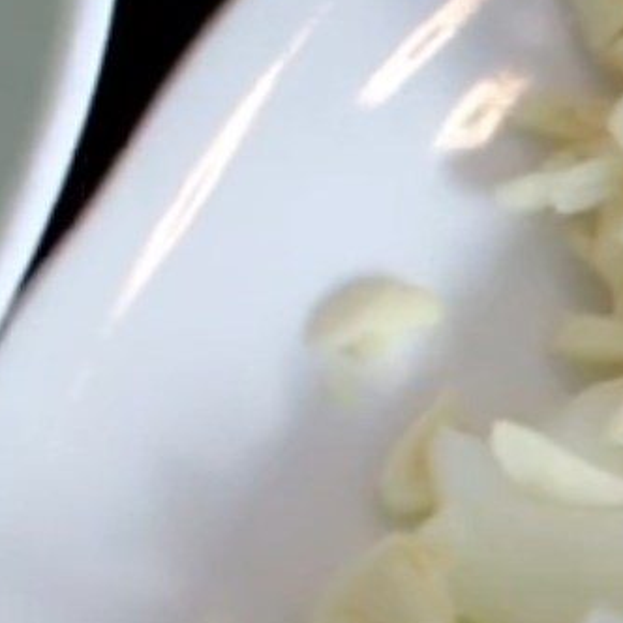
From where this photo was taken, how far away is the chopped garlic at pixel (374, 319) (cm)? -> Around 35.8 centimeters.
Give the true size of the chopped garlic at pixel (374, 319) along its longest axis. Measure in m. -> 0.012 meters end to end.
